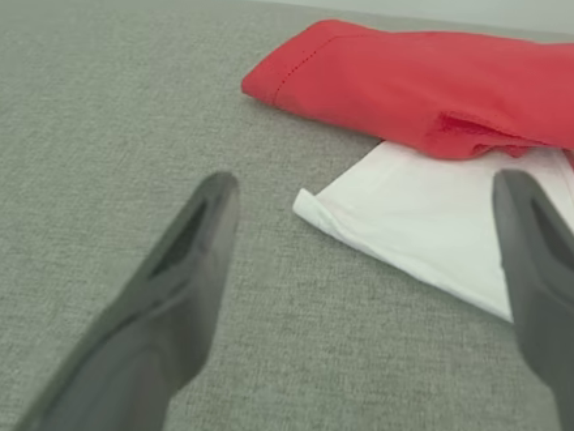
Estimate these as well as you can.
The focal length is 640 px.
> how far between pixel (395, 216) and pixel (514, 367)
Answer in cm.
7.6 centimeters
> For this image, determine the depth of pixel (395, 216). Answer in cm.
25.0 centimeters
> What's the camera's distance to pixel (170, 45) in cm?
37.9 centimeters
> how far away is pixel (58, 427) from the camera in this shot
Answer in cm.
6.9 centimeters
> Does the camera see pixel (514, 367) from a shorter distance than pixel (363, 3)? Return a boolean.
true
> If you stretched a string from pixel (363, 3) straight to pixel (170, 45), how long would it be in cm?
30.1 centimeters
